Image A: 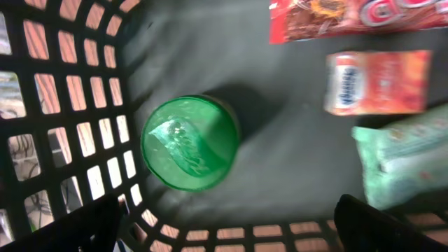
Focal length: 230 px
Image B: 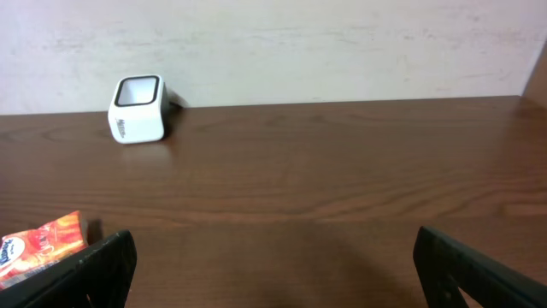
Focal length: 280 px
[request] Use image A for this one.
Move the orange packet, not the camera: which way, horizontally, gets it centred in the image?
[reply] left
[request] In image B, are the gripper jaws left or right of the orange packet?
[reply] right
